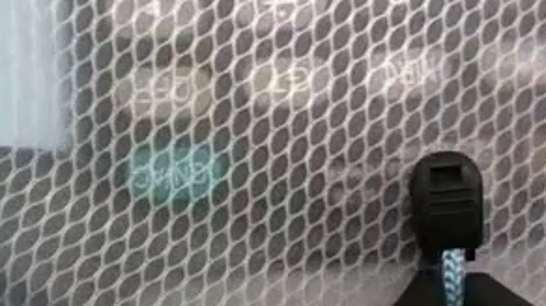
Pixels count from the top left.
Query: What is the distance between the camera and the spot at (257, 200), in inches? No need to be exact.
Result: About 5 in
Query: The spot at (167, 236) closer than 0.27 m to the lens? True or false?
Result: True
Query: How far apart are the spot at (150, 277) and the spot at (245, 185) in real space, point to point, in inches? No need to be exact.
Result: About 1 in
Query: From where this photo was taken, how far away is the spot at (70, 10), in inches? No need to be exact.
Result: About 5 in
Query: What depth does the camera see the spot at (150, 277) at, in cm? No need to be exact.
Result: About 12 cm
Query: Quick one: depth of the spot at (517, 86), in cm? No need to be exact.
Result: About 12 cm
